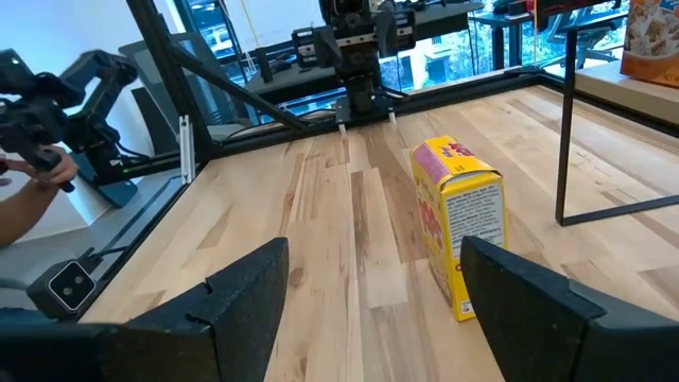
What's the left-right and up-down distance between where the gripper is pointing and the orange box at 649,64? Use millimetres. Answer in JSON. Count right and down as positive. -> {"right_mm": 176, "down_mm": -55}
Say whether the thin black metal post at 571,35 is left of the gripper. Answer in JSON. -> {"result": false}
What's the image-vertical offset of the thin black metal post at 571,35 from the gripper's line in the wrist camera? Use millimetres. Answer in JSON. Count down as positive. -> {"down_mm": -75}
